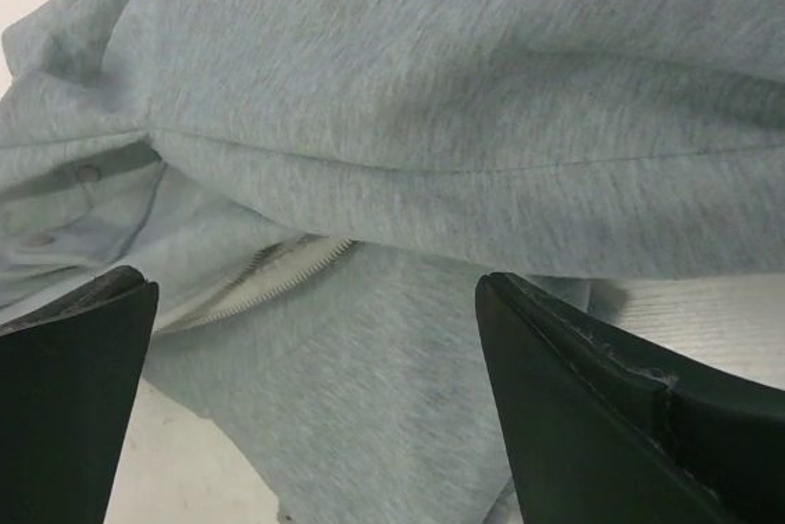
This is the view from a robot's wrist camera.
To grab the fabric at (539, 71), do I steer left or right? Going by the photo, right.
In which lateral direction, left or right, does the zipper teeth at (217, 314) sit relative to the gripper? Left for the zipper teeth at (217, 314).
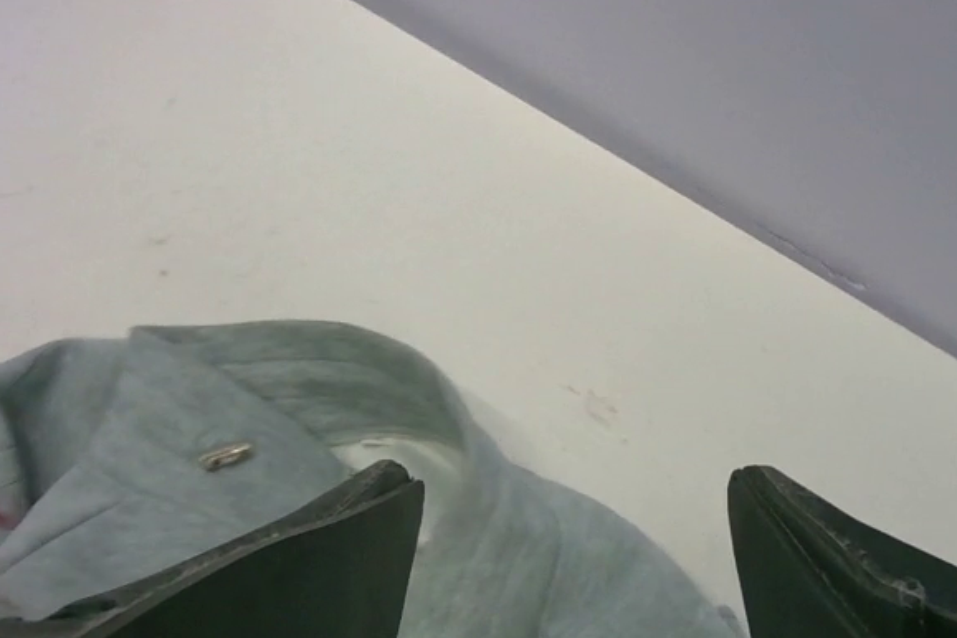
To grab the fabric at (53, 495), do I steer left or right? Going by the photo, left.
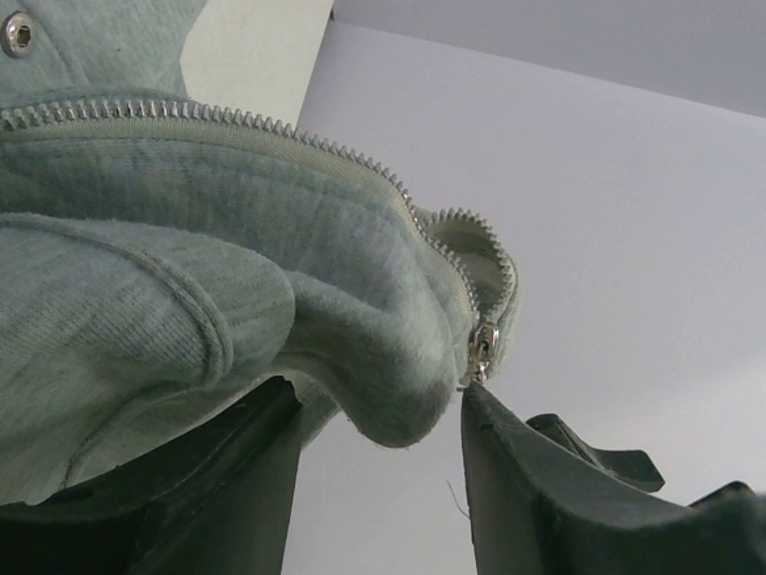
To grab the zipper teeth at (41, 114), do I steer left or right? Going by the photo, left.
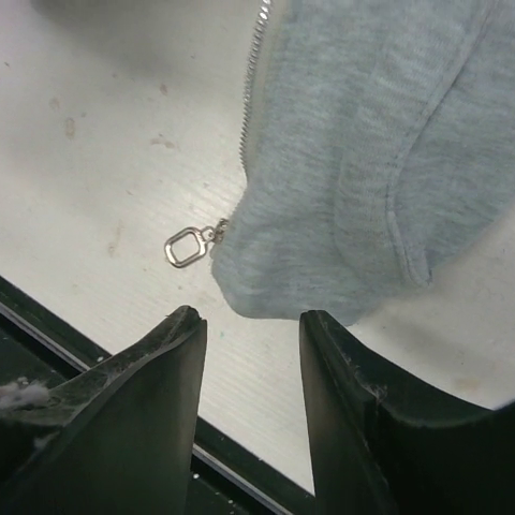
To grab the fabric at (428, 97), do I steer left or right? Going by the photo, right.
